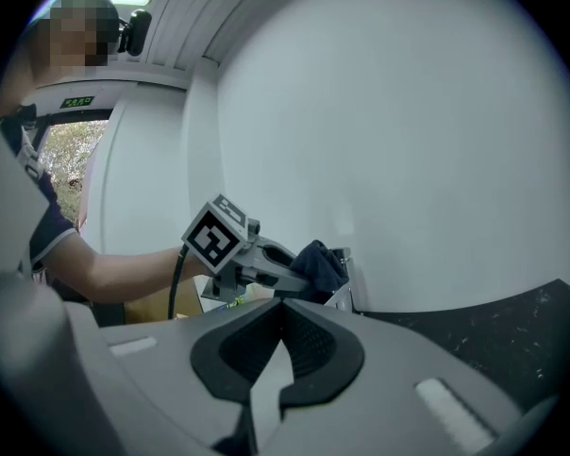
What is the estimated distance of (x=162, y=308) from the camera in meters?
0.58

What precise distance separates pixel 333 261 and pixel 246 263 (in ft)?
0.40

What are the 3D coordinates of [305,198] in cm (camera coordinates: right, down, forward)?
(5.8, -8.4, 40.4)

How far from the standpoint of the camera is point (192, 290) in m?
0.69

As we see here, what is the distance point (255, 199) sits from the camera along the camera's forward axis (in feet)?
1.81

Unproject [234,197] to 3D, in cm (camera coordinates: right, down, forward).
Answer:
(-24.3, -14.7, 65.7)

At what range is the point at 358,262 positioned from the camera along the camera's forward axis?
0.31 metres

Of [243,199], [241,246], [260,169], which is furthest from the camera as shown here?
[243,199]

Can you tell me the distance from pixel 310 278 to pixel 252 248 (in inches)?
3.84

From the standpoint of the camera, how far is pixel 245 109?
1.903 feet

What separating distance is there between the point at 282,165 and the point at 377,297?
46.4cm

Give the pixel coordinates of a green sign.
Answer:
(76, 103)

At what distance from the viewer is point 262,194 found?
0.52 m

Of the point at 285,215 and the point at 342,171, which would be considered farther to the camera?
the point at 285,215

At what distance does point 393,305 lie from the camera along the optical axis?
0.25 meters

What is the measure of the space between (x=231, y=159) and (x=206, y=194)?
221 millimetres

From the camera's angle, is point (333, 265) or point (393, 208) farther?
point (393, 208)

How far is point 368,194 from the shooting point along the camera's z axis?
29.0 centimetres
